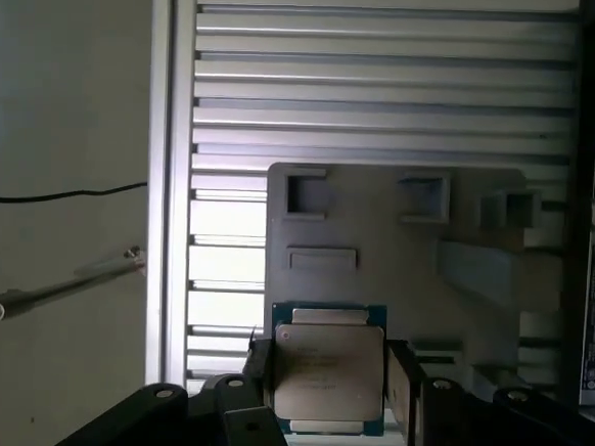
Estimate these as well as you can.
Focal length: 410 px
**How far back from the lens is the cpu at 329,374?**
Somewhere near 6.1 inches.

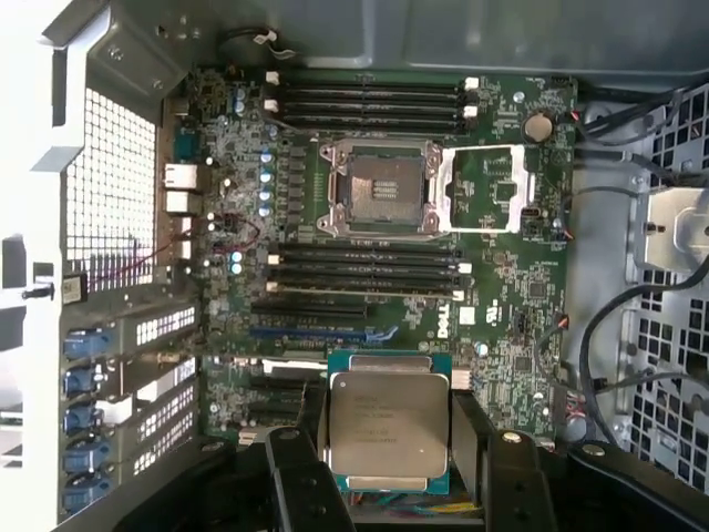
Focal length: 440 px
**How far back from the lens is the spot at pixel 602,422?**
Somewhere near 12.5 inches.

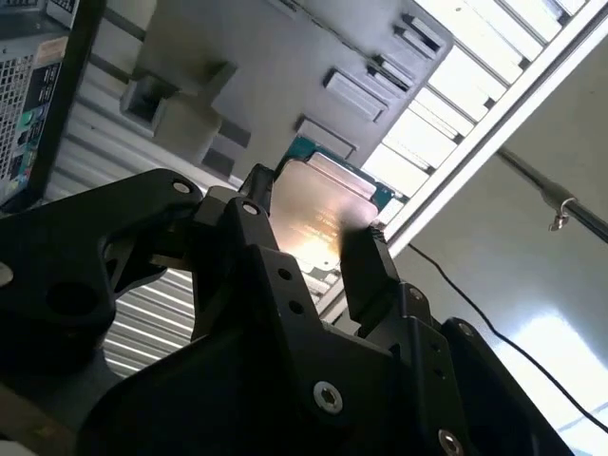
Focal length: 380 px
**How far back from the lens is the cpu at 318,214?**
Somewhere near 5.7 inches.

